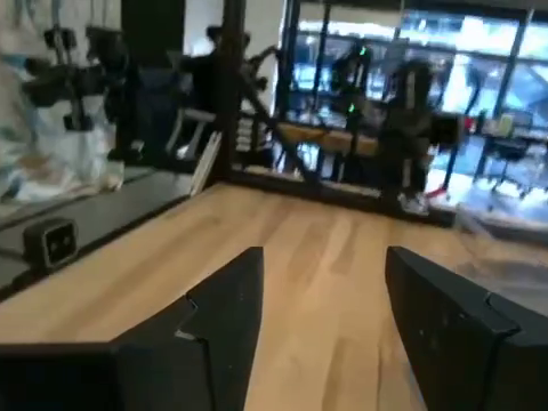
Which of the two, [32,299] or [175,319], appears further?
[32,299]

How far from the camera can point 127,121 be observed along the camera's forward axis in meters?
0.849

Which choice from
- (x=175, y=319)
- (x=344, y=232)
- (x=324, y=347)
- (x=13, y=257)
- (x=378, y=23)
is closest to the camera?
(x=175, y=319)

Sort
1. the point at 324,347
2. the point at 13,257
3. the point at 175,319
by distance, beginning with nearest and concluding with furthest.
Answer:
the point at 175,319 < the point at 324,347 < the point at 13,257

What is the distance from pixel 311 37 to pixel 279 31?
383 millimetres

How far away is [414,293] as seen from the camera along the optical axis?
0.083m

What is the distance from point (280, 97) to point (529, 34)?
2.345 meters

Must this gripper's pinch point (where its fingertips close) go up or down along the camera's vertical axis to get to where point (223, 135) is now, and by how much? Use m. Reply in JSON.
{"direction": "up", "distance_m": 0.164}

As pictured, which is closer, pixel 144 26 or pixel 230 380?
pixel 230 380

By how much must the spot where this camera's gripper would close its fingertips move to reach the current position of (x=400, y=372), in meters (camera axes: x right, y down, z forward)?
(0.099, 0.136, 0.224)

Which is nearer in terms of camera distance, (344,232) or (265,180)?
(344,232)

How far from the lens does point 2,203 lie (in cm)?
274.9

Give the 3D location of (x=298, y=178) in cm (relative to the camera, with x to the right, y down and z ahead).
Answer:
(5.6, -5.9, 81.9)

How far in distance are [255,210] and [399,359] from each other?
1.295ft

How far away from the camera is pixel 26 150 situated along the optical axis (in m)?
2.820

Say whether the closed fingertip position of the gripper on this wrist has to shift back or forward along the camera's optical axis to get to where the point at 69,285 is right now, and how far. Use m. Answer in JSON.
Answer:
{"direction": "forward", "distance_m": 0.296}

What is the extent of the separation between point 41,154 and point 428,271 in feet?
11.082

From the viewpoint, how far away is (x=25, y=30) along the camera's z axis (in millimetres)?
2529

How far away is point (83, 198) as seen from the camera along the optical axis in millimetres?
3273

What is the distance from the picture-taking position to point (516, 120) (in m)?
3.206

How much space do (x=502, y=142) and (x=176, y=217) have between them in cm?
355.6

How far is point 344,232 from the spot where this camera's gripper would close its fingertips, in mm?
541

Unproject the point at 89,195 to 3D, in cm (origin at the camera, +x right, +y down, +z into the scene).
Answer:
(-159.5, -8.4, 332.2)

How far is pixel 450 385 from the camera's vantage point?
2.76 inches

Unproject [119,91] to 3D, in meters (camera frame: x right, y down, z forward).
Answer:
(-0.326, -0.241, 0.806)

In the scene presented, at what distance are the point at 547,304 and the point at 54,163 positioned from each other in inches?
130.70

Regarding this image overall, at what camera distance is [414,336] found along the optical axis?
85 millimetres
